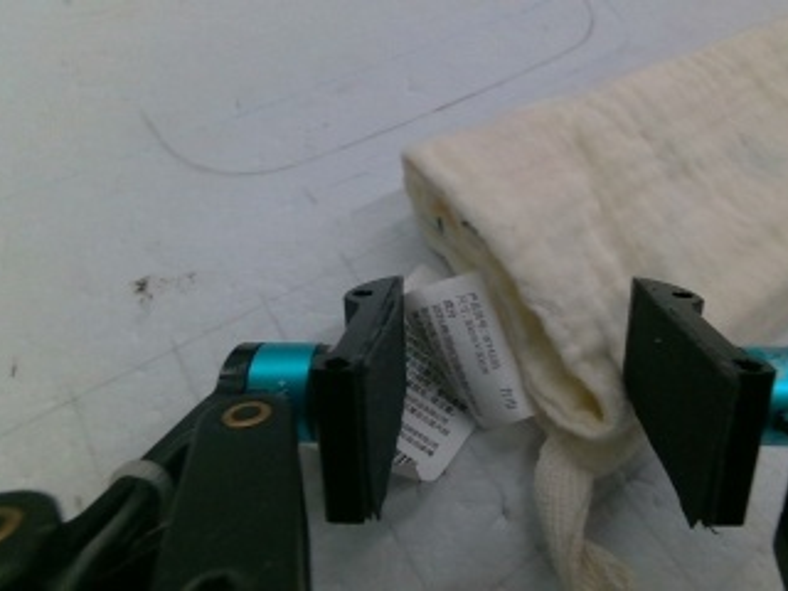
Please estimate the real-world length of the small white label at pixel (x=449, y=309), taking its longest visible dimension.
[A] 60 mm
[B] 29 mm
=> B
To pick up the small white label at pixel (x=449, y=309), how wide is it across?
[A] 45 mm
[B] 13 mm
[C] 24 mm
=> B
